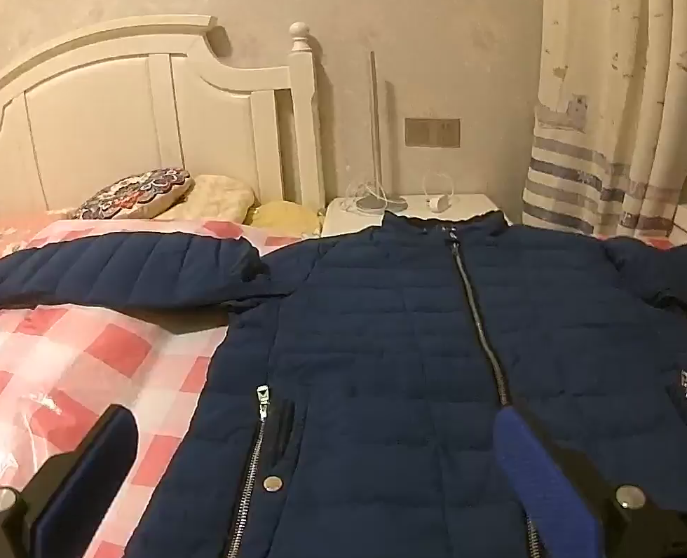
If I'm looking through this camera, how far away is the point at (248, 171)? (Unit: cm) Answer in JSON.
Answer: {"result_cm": 127.3}
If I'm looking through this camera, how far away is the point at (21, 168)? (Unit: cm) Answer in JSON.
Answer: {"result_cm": 127.2}
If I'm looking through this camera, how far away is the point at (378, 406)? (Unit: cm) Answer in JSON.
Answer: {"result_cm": 32.7}
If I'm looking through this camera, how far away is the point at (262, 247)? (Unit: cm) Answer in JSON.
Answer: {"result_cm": 65.0}
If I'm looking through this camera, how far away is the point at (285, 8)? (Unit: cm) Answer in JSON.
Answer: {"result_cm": 108.5}
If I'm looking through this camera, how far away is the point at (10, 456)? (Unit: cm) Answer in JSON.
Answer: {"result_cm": 25.5}
